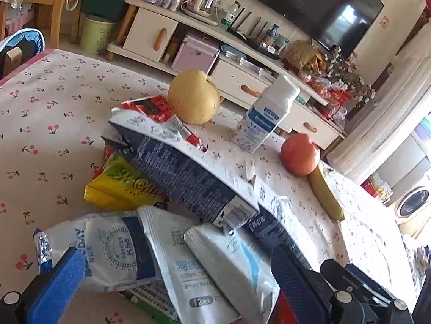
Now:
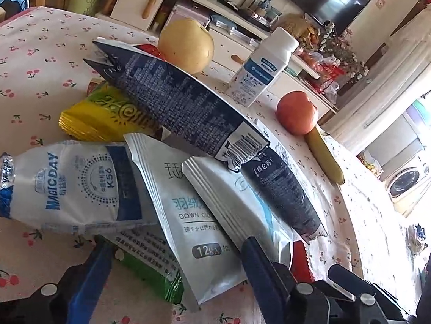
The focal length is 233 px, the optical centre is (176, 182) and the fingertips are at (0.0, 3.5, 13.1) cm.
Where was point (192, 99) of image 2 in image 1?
[194, 176]
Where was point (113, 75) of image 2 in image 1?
[127, 156]
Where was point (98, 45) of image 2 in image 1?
[113, 125]
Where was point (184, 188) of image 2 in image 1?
[185, 253]
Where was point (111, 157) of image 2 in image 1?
[127, 228]
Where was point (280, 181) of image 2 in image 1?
[272, 236]
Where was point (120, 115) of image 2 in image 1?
[134, 188]
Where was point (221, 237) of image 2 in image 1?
[213, 290]
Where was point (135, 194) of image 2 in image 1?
[149, 258]
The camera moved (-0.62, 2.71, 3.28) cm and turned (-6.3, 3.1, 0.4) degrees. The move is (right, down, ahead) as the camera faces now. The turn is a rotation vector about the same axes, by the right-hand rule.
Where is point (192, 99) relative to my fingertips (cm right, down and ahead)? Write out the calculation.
In image 1: (194, 176)
Lens distortion: too large to triangulate
Depth by eye ~ 13.0 cm
Right of the camera ~ 0.9 cm
Down from the camera ~ -4.9 cm
Offset = (right, down, depth) - fingertips = (0.9, -4.9, 13.0) - (0.0, 3.5, 13.1) = (0.9, -8.4, -0.1) cm
Would closing now pinch that exact spot? no
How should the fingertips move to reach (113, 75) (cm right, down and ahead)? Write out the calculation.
In image 1: (127, 156)
Lens distortion: too large to triangulate
Depth by eye ~ 12.4 cm
Right of the camera ~ -3.7 cm
Down from the camera ~ -6.4 cm
Offset = (right, down, depth) - fingertips = (-3.7, -6.4, 12.4) - (0.0, 3.5, 13.1) = (-3.7, -9.9, -0.7) cm
Would closing now pinch that exact spot? no
